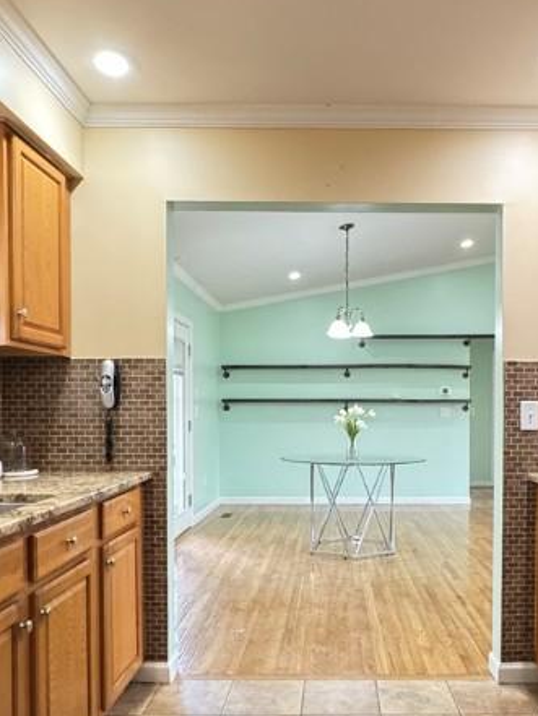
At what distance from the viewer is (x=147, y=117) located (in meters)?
2.75

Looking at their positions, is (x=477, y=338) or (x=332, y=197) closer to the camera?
(x=332, y=197)

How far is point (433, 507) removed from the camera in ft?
23.3

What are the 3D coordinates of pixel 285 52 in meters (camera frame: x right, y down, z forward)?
(0.07, -1.08, 2.28)

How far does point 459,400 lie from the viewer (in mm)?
7387

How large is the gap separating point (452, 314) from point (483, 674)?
18.7 ft

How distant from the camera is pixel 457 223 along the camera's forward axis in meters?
5.57

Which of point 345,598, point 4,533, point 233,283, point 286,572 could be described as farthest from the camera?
point 233,283

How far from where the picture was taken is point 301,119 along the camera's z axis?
2674mm

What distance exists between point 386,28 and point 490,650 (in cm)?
265

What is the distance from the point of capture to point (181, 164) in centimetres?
275

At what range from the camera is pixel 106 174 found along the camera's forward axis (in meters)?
2.78

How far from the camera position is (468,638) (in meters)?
2.85

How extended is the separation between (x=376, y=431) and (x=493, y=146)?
5204 millimetres

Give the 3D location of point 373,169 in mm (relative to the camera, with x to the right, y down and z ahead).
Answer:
(460, -802, 2654)

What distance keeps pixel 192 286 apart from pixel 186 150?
3726 mm

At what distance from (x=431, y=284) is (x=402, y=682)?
5.97 metres

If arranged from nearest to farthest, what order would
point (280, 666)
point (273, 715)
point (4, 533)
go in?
point (4, 533) → point (273, 715) → point (280, 666)

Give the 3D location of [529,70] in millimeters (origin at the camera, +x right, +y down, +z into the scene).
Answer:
(987, -1074, 2286)

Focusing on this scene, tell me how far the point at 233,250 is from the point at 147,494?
3339 millimetres

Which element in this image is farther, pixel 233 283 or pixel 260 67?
pixel 233 283

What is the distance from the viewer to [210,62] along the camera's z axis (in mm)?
2357

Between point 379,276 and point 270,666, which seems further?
point 379,276
